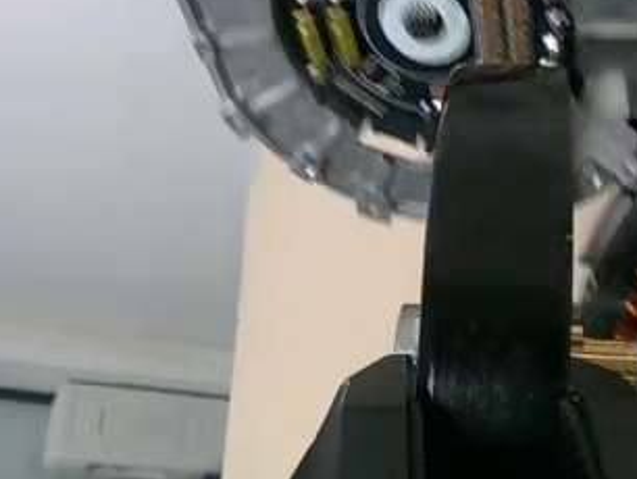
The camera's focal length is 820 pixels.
estimated 3D distance, the spot at (635, 303) to the spot at (346, 180) ... 61 millimetres
larger camera distance the spot at (533, 315) or the spot at (452, 19) ... the spot at (452, 19)
closer: the spot at (631, 130) or the spot at (346, 180) ... the spot at (631, 130)
the spot at (225, 38) range from camera ... 152 millimetres
the spot at (327, 103) range from camera ... 159 millimetres
